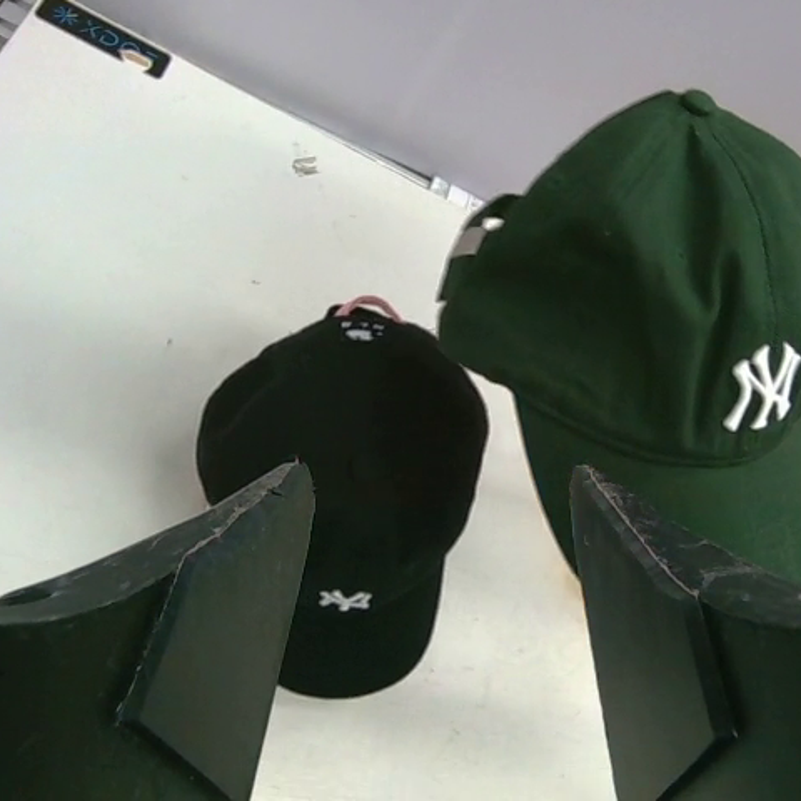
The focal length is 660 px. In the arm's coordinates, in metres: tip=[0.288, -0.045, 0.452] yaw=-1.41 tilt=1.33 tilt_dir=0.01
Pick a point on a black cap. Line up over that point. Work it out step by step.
Black cap: pixel (359, 396)
Going straight down, the gripper lands at: (162, 620)
Offset right in the image ~ 0.054 m
Offset up in the image ~ 0.107 m
Image right, in the arm's axes = (cos(yaw), sin(yaw)) = (cos(-1.41), sin(-1.41)) = (0.160, -0.987)
Image up, in the arm's axes = (-sin(yaw), cos(yaw)) = (0.987, 0.160)
Move = offset right * image right + offset up * image up = 0.054 * (0.160, -0.987) + 0.107 * (0.987, 0.160) = (0.114, -0.036) m
Target = tip + move = (0.288, -0.045) + (0.114, -0.036) = (0.402, -0.081) m
Length of the move = sqrt(0.114**2 + (-0.036)**2) = 0.120 m
Lined up to begin with (within 0.02 m)? 0.120 >= 0.02, so no
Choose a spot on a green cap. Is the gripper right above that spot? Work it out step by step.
Green cap: pixel (648, 296)
Going straight down, the gripper lands at: (162, 620)
Offset right in the image ~ 0.103 m
Offset up in the image ~ 0.095 m
Image right, in the arm's axes = (cos(yaw), sin(yaw)) = (cos(-1.41), sin(-1.41)) = (0.160, -0.987)
Image up, in the arm's axes = (-sin(yaw), cos(yaw)) = (0.987, 0.160)
Move = offset right * image right + offset up * image up = 0.103 * (0.160, -0.987) + 0.095 * (0.987, 0.160) = (0.110, -0.086) m
Target = tip + move = (0.288, -0.045) + (0.110, -0.086) = (0.398, -0.131) m
Length of the move = sqrt(0.110**2 + (-0.086)**2) = 0.140 m
Lined up (within 0.02 m)? 0.140 >= 0.02, so no
